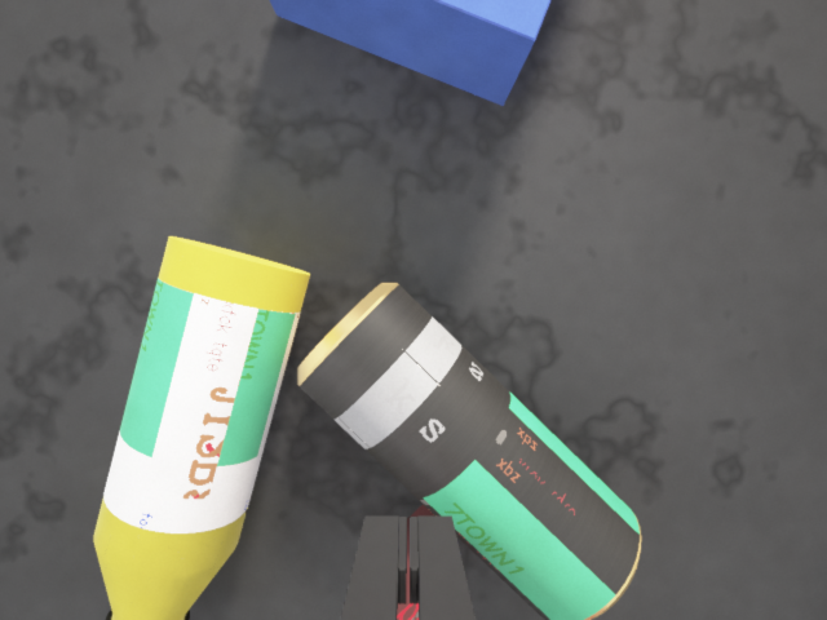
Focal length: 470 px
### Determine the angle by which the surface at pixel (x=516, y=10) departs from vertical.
~90°

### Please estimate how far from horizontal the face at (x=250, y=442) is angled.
~67°

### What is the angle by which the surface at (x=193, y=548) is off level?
~39°

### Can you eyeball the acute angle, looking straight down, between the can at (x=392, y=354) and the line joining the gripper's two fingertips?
~44°

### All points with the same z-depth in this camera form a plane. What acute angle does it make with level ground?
~3°

